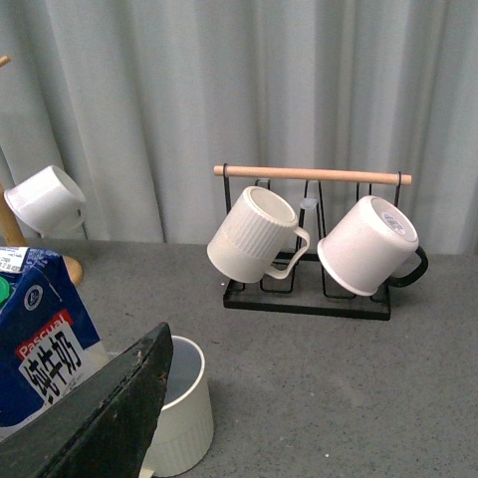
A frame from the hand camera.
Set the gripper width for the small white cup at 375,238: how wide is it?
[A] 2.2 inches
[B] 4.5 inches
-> B
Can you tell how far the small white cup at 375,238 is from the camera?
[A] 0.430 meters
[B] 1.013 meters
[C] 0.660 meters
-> A
